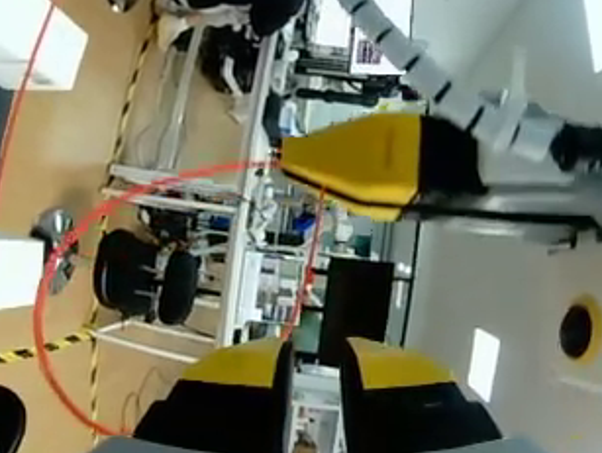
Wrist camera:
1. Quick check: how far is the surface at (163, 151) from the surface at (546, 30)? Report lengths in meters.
2.970
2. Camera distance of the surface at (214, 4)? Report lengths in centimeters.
150.2
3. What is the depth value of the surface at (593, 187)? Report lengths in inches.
4.1
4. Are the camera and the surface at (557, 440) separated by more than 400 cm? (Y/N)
N.
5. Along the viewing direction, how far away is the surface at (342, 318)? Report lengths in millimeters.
2148
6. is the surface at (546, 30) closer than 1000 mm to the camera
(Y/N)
N.
